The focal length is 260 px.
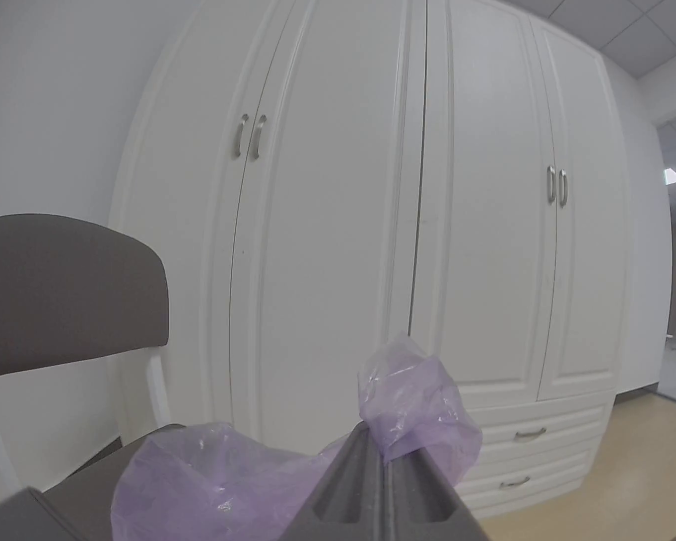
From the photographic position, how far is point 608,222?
20.53 inches

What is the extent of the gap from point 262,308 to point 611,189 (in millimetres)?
1086

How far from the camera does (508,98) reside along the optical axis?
545 mm

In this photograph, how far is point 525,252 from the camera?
1.751 feet

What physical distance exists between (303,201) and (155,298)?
1.164ft

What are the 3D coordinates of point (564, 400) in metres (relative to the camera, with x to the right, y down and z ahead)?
(0.650, 0.377, 0.510)

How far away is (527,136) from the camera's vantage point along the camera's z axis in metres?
0.54

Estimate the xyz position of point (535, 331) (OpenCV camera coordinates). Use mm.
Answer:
(504, 152, 527)

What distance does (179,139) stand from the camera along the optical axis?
575mm

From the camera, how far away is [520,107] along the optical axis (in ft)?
1.78

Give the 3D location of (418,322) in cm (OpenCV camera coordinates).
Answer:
(17.6, 11.4, 54.0)

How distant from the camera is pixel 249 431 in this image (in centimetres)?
54.7

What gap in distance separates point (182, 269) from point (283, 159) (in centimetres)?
33.5

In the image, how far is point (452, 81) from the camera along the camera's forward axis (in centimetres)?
55.2

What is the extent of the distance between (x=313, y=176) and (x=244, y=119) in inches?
8.96

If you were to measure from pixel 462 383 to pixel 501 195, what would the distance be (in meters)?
0.47

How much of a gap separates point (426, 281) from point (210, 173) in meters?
0.56

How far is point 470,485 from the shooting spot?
0.52 m
